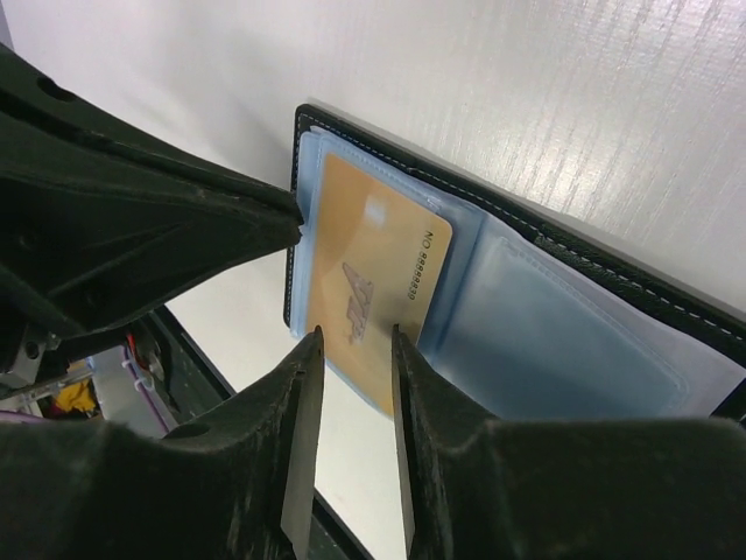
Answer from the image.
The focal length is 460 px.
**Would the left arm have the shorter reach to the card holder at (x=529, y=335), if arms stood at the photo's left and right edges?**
no

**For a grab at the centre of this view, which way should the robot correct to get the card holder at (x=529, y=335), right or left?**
right

